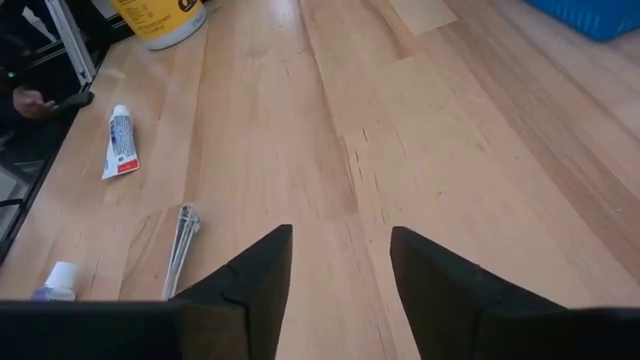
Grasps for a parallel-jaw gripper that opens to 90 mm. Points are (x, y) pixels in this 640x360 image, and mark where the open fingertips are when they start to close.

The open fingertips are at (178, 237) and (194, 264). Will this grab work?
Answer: No

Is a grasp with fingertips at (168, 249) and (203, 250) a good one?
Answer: Yes

